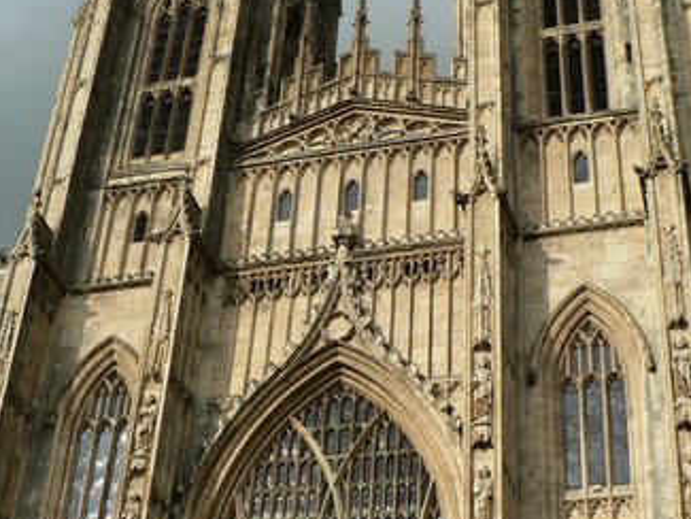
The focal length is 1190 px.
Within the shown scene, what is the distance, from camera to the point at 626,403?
72.2ft

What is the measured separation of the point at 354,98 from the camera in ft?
91.9

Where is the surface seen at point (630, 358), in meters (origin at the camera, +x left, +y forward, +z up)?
(-5.30, 22.29, -1.83)

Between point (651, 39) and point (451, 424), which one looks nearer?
point (451, 424)

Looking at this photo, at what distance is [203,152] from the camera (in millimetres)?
28027

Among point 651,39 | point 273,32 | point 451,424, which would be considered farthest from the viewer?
point 273,32

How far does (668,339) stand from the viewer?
2064cm

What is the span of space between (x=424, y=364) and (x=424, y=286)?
1.93 m

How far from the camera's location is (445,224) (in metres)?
25.4

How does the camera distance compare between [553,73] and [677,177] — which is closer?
[677,177]

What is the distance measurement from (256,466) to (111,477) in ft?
10.3

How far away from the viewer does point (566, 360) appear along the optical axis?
22.8 meters

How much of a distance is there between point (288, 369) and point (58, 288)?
6.16 metres

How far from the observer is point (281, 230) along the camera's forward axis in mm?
26842

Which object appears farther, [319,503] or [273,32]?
[273,32]

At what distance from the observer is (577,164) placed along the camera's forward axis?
83.9 feet

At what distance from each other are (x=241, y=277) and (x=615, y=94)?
365 inches

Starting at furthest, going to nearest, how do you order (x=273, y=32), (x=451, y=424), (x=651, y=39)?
(x=273, y=32) → (x=651, y=39) → (x=451, y=424)

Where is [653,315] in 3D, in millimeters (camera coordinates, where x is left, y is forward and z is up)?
(-5786, 22475, -1053)

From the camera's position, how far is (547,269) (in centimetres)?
2383

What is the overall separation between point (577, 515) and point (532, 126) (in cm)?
922

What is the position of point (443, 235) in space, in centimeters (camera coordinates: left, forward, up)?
(-205, 2491, 51)

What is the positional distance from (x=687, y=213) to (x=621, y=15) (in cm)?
677
